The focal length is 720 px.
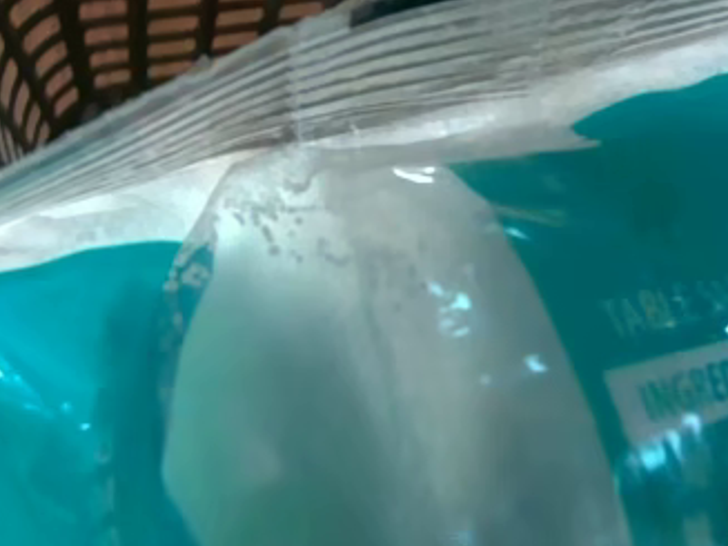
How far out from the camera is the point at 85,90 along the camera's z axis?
1.219 feet

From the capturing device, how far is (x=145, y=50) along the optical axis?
1.208 feet

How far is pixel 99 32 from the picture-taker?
0.343 metres

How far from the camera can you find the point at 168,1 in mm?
336

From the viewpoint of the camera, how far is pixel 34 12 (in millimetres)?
309
